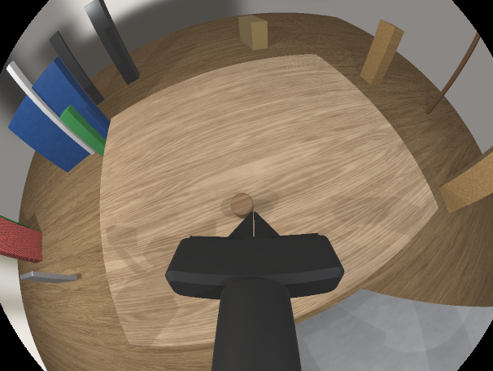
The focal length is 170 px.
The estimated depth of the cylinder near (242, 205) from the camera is 0.23 m.
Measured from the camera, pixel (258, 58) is 1.53 m away.
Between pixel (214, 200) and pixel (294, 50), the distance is 2.26 m.
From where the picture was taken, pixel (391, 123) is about 1.08 m away.
